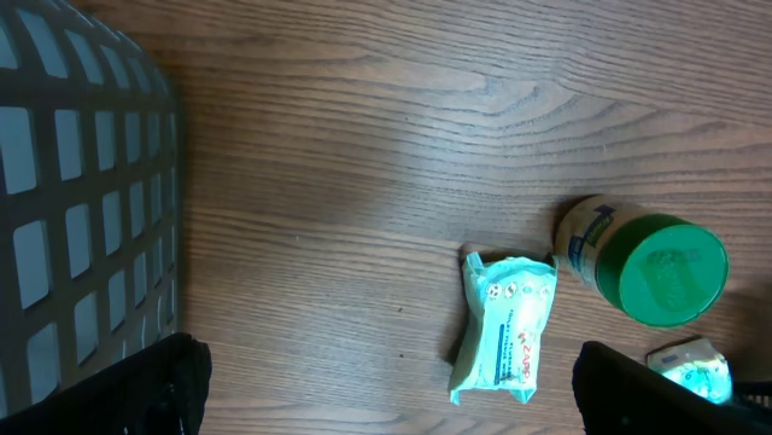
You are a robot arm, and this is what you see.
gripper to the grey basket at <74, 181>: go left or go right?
Left
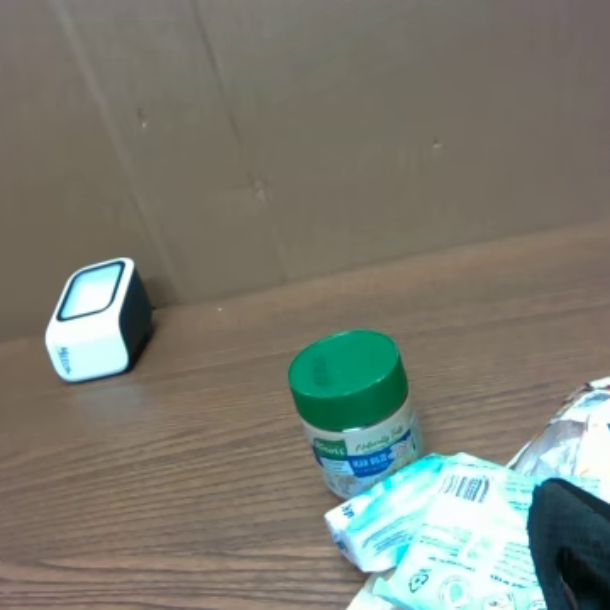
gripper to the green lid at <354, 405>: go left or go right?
Right
